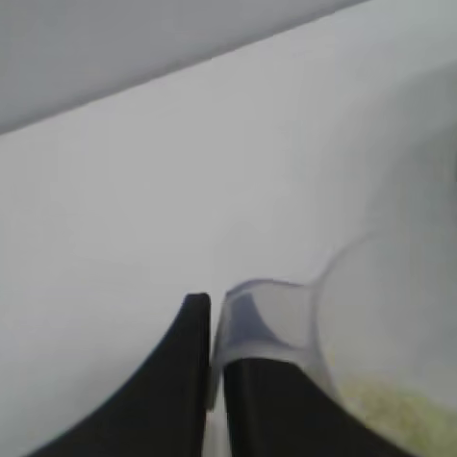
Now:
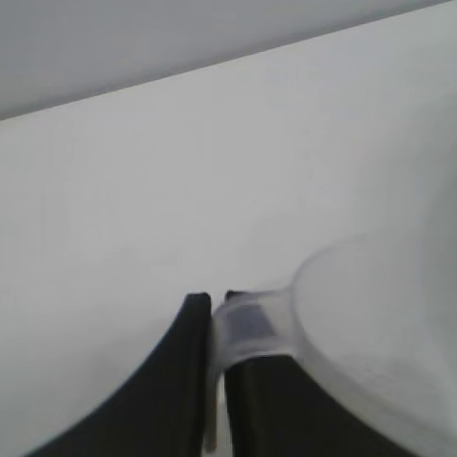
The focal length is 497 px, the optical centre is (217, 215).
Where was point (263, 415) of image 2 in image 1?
on the gripper
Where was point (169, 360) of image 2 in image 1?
on the gripper
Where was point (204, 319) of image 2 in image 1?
on the gripper
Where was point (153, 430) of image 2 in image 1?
on the gripper
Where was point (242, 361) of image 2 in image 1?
on the gripper
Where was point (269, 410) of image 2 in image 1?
on the gripper
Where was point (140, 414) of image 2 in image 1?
on the gripper
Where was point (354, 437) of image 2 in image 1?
on the gripper
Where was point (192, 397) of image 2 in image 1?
on the gripper
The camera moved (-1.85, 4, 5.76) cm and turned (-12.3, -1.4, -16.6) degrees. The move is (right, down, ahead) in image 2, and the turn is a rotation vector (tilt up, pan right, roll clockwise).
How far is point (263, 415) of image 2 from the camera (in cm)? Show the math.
Match in image 1: it moves with the camera, so can't triangulate
Depth by eye ≈ 7.2 cm
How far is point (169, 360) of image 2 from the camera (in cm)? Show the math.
Match in image 1: it moves with the camera, so can't triangulate
Depth by eye ≈ 8.8 cm
